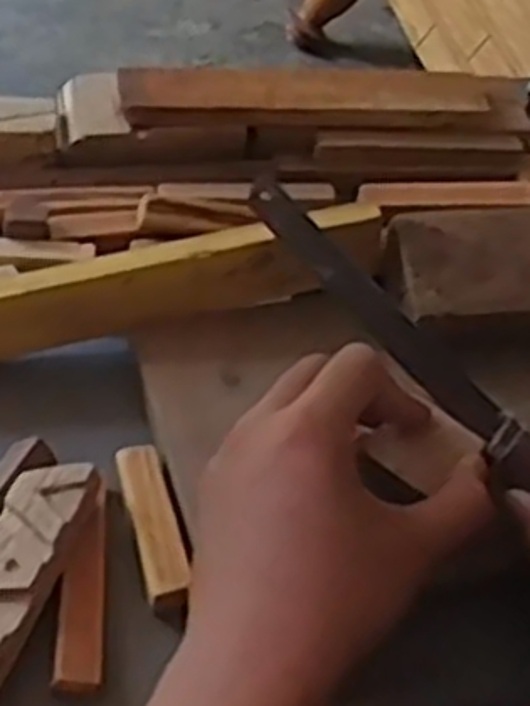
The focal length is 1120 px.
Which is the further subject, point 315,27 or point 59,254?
point 315,27

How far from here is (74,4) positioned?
1726 millimetres

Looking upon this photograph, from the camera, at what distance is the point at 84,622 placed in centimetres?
44.8

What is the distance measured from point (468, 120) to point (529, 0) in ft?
2.12

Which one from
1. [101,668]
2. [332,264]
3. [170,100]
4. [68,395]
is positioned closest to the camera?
[101,668]

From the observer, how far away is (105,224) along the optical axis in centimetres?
59.2

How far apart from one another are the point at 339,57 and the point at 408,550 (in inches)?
55.63

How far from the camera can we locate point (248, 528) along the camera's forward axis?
39.9 centimetres

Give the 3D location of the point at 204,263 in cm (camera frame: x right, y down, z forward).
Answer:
(-2.9, -4.2, 52.3)

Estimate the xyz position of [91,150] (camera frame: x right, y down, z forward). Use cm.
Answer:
(-9.8, -11.4, 61.6)

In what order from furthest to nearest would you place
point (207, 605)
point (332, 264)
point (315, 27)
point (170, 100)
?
point (315, 27) > point (170, 100) > point (332, 264) > point (207, 605)

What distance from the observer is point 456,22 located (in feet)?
4.41

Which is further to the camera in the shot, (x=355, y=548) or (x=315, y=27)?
(x=315, y=27)

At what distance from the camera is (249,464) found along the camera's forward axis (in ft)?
1.35

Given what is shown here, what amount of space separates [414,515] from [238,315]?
0.542 feet

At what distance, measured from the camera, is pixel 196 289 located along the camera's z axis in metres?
0.54

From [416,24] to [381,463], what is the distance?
3.462 ft

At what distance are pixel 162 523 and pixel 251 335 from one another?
4.30 inches

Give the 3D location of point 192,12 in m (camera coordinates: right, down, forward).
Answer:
(-0.115, -0.544, 1.729)

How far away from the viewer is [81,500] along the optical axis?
463 mm

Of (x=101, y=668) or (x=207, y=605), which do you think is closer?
(x=207, y=605)

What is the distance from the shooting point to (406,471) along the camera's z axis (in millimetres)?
454

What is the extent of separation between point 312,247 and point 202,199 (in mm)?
126
